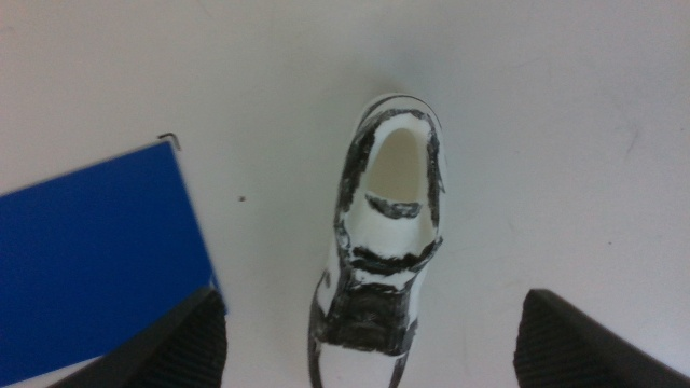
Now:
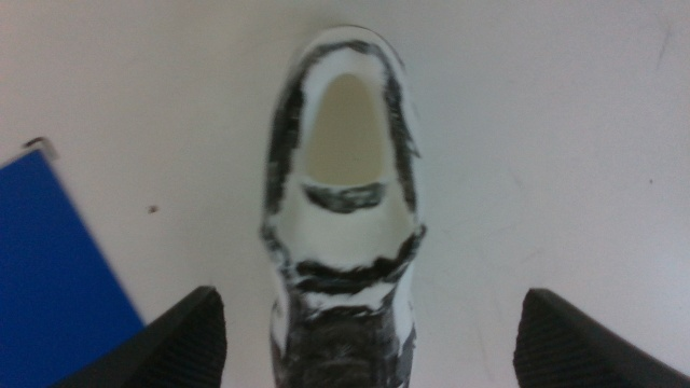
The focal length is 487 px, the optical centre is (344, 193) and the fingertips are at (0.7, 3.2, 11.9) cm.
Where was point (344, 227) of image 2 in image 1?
[390, 228]
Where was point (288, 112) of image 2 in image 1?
[361, 147]
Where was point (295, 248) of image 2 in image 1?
[354, 237]
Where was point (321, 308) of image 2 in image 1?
[363, 282]
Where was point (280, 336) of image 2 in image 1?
[326, 301]
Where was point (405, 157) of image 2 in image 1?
[435, 191]
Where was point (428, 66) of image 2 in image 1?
[458, 129]
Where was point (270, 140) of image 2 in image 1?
[345, 164]
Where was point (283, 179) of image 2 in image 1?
[353, 190]
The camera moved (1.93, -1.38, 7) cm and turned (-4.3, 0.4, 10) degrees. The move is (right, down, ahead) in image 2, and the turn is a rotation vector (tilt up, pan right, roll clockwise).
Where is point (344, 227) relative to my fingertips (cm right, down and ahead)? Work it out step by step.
In image 1: (390, 228)
Lens distortion: small
Without the rotation = (390, 228) rotated by (4.3, -0.4, -10) degrees = (389, 183)
Shift in x = 389 − 344 = 45 px
Pixels from centre = 389 − 344 = 45 px
Depth = (focal length × move right − pixels from centre × move ahead) ÷ shift = (487 × 1.93 − 45 × 7) ÷ 45 = (939.91 − 315) ÷ 45 = 624.91 ÷ 45 = 13.9 cm
Right of the camera = (x − centre x) × depth ÷ focal length = (344 − 344) × 13.9 ÷ 487 = 0.0 cm
Down from the camera = (y − centre y) × depth ÷ focal length = (227 − 193) × 13.9 ÷ 487 = 1.0 cm
From the fingertips = (right, down, depth) − fingertips = (0.0, 1.0, 13.9) − (0.7, 3.2, 11.9) = (-0.7, -2.2, 2.0) cm
Would closing now pinch that exact spot? no
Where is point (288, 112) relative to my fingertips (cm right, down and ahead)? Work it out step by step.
In image 1: (361, 147)
Lens distortion: small
Without the rotation = (361, 147) rotated by (4.3, -0.4, -10) degrees = (346, 108)
Shift in x = 346 − 288 = 58 px
Pixels from centre = 346 − 344 = 2 px
Depth = (focal length × move right − pixels from centre × move ahead) ÷ shift = (487 × 1.93 − 2 × 7) ÷ 58 = (939.91 − 14) ÷ 58 = 925.91 ÷ 58 = 16.0 cm
Right of the camera = (x − centre x) × depth ÷ focal length = (288 − 344) × 16.0 ÷ 487 = -1.8 cm
Down from the camera = (y − centre y) × depth ÷ focal length = (112 − 193) × 16.0 ÷ 487 = -2.7 cm
From the fingertips = (right, down, depth) − fingertips = (-1.8, -2.7, 16.0) − (0.7, 3.2, 11.9) = (-2.5, -5.9, 4.1) cm
Would closing now pinch that exact spot? no
